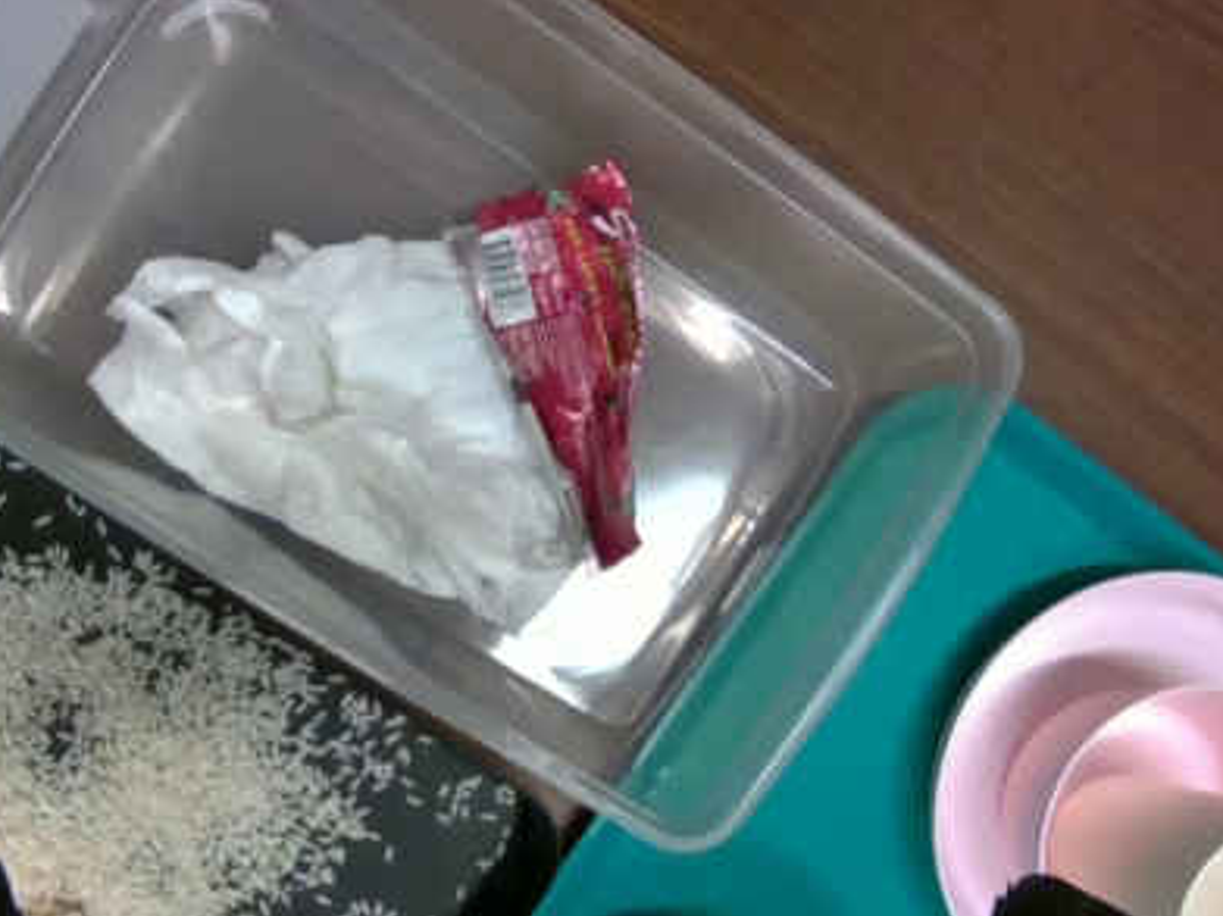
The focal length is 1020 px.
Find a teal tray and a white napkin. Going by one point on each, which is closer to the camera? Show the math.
Teal tray: pixel (808, 898), depth ~ 40.2 cm
White napkin: pixel (314, 392), depth ~ 34.0 cm
Depths: 34.0 < 40.2
Answer: white napkin
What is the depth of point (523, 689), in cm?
38.7
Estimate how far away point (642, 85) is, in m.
0.29
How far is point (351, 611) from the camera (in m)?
0.36
